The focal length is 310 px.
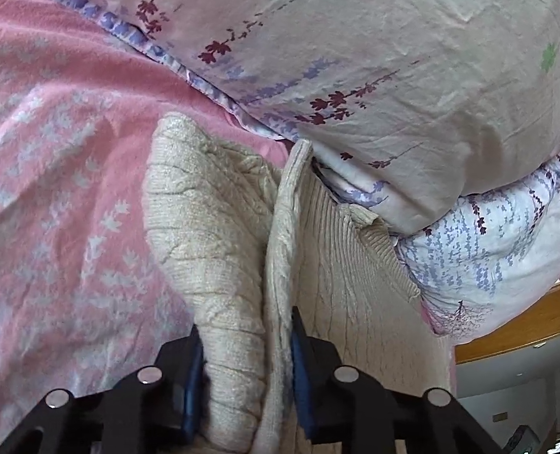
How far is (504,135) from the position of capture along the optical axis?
0.563 ft

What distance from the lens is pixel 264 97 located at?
0.160 metres

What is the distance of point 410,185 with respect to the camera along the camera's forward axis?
21.5cm

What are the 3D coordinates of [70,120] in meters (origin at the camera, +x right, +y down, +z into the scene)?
(-0.082, -0.044, 0.098)

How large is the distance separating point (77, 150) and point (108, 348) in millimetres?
75

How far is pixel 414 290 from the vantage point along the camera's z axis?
36.3 cm

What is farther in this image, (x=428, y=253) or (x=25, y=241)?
(x=428, y=253)

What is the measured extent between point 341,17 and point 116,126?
0.353 ft

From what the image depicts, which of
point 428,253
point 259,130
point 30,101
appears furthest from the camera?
point 428,253

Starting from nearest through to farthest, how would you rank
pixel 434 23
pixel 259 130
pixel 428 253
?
1. pixel 434 23
2. pixel 259 130
3. pixel 428 253

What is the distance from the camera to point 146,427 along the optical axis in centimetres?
5.4

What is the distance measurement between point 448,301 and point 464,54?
1.153ft

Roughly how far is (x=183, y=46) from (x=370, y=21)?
0.292 ft

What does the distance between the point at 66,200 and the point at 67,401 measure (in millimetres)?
68

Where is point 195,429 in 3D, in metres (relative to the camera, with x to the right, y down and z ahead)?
(-0.020, 0.050, 0.063)

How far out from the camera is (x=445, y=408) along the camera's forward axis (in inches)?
2.43

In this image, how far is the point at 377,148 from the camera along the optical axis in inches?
7.19

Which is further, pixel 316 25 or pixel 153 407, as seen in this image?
pixel 316 25

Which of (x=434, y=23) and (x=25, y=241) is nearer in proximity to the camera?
(x=25, y=241)

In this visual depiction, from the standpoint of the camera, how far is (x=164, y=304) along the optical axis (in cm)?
11.2

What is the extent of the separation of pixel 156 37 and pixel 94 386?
0.158 metres

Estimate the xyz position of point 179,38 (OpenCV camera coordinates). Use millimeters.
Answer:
(-46, -92, 124)

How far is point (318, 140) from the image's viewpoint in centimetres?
19.3
